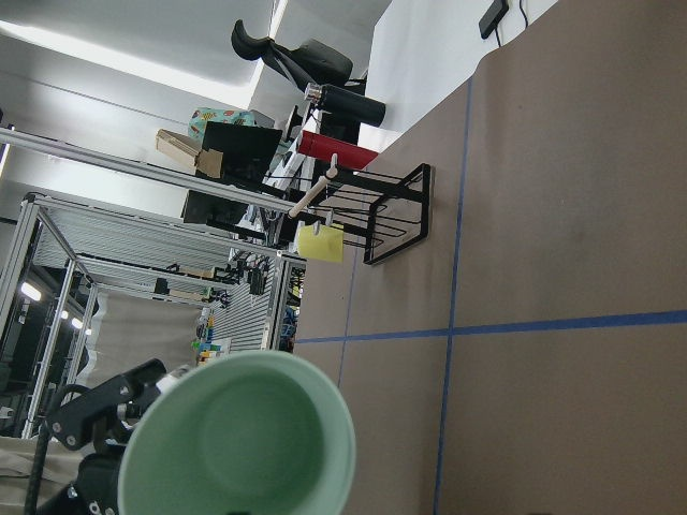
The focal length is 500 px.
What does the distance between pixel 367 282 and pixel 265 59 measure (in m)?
2.197

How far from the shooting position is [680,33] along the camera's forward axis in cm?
43.8

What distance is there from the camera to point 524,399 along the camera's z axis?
0.529m

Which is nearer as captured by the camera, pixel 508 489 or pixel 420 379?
pixel 508 489

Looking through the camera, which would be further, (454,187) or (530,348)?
(454,187)

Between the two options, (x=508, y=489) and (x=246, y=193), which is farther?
(x=246, y=193)

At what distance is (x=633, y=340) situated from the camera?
42.1 centimetres

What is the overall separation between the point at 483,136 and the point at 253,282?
5.468ft

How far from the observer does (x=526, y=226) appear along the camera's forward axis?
58.2cm

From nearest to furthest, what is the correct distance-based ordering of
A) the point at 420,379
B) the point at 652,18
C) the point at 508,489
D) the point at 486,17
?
the point at 652,18 < the point at 508,489 < the point at 420,379 < the point at 486,17

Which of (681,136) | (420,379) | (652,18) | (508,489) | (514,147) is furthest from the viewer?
(420,379)

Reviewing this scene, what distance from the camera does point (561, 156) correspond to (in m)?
0.550

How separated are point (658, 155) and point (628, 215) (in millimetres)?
57

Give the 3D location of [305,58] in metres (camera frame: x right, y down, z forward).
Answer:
(-0.204, -1.051, 2.636)

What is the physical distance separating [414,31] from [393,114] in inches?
8.88

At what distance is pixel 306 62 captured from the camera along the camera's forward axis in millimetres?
2654

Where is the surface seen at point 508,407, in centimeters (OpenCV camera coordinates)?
(18.3, 16.8, 55.0)

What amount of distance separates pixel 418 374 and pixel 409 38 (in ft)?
3.252

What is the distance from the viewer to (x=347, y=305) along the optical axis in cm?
109.2

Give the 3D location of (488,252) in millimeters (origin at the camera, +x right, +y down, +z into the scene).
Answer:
(188, -4, 640)

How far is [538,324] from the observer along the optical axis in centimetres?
53.1

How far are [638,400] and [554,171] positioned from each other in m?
0.262

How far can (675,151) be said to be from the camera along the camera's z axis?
1.380 ft
